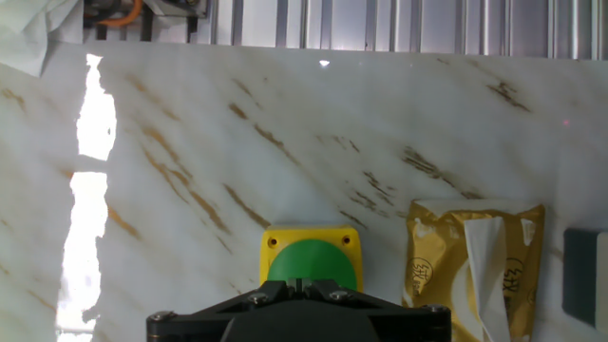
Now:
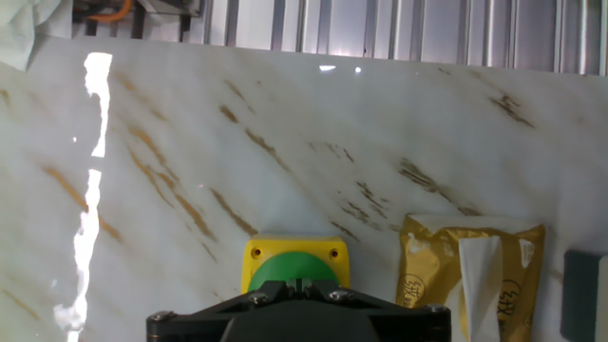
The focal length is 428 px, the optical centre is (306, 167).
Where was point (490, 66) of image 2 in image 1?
[487, 54]
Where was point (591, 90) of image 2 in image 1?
[585, 75]
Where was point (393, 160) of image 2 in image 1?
[397, 148]
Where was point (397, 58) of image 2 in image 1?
[398, 50]
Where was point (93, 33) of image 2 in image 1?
[103, 37]
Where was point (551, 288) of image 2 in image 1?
[552, 265]
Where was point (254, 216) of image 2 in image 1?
[266, 208]
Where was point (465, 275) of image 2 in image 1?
[471, 255]
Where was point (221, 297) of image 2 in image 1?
[235, 290]
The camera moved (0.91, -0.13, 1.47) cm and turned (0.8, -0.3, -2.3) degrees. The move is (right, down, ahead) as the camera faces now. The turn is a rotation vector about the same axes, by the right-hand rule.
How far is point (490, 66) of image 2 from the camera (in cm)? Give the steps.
Same point in image 1: (487, 54)
Lens distortion: small
With the camera's turn undone = (487, 54) rotated by (-0.8, 0.3, 2.3) degrees = (493, 67)
Disparity in x = 493 - 490 = 3 px, too small to triangulate
Depth: about 37.0 cm
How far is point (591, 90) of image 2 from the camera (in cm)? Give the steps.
Same point in image 1: (585, 75)
Lens distortion: small
With the camera's turn undone = (585, 75) rotated by (-0.8, 0.3, 2.3) degrees = (591, 92)
Disparity in y = 92 - 90 = 2 px, too small to triangulate
Depth: about 36.6 cm
